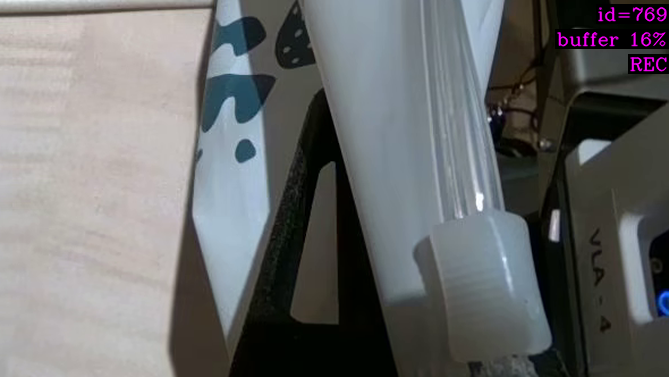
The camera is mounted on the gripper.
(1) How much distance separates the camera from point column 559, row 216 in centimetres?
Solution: 49.4 cm
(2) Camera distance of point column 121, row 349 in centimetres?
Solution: 24.1 cm
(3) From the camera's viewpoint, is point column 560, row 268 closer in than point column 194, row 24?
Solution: no
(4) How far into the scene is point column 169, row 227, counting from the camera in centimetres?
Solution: 26.0 cm
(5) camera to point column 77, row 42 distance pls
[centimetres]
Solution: 27.5 cm
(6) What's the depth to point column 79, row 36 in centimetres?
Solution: 27.6 cm
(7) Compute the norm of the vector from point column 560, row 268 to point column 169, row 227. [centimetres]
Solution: 30.8 cm
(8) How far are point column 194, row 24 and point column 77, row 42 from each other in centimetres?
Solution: 4.6 cm
